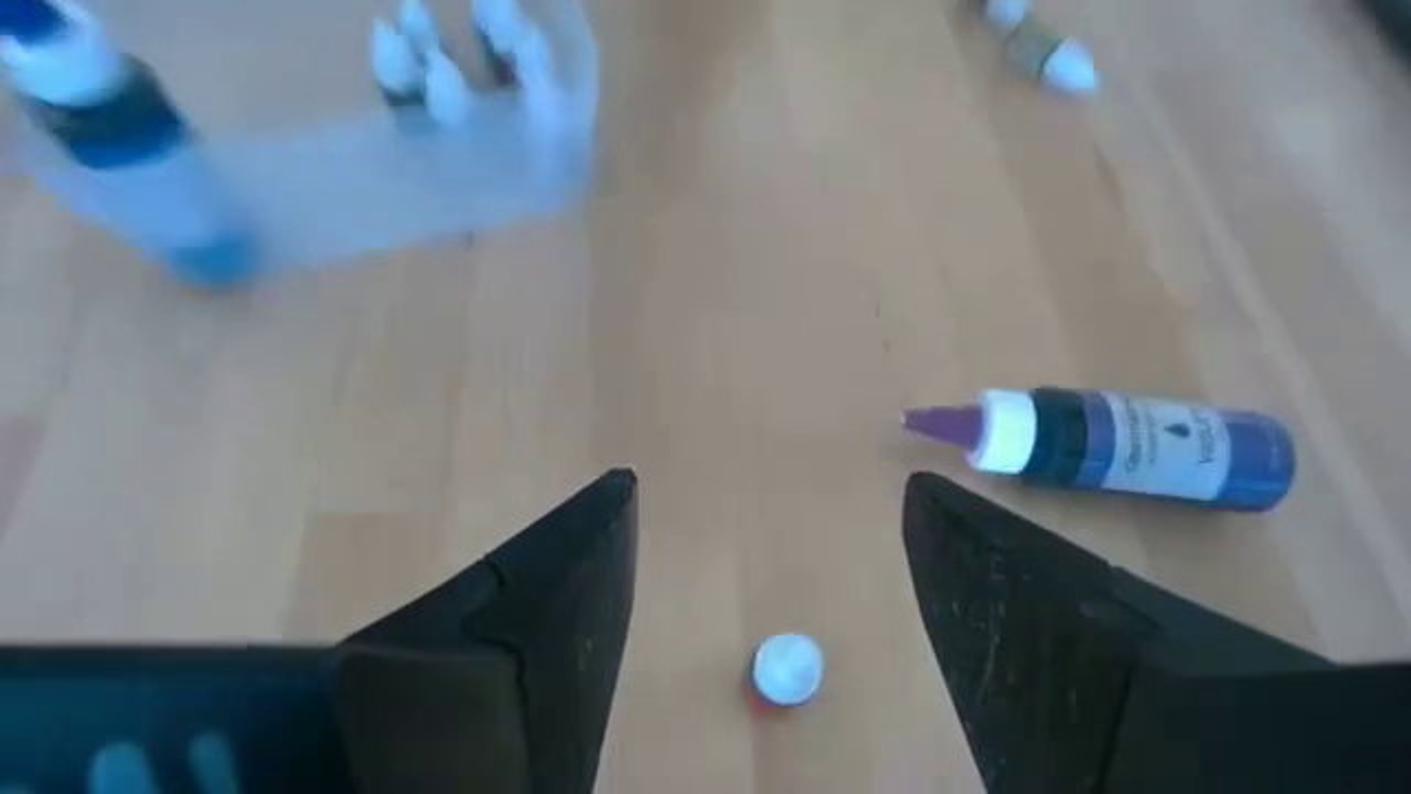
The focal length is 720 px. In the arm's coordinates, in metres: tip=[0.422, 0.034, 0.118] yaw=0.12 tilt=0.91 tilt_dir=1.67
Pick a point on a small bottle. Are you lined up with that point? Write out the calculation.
Small bottle: pixel (1046, 54)
Where the gripper would land if it went straight down: (723, 673)
Error right in the image ~ 0.160 m
Error up in the image ~ 0.285 m
Image right, in the arm's axes = (cos(yaw), sin(yaw)) = (cos(0.12), sin(0.12)) = (0.993, 0.120)
Image up, in the arm's axes = (-sin(yaw), cos(yaw)) = (-0.120, 0.993)
Move = error right * image right + error up * image up = 0.160 * (0.993, 0.120) + 0.285 * (-0.120, 0.993) = (0.125, 0.302) m
Goal = tip + move = (0.422, 0.034) + (0.125, 0.302) = (0.547, 0.336) m
Distance to move = sqrt(0.125**2 + 0.302**2) = 0.327 m
Lined up (within 0.02 m)? 0.327 >= 0.02, so no
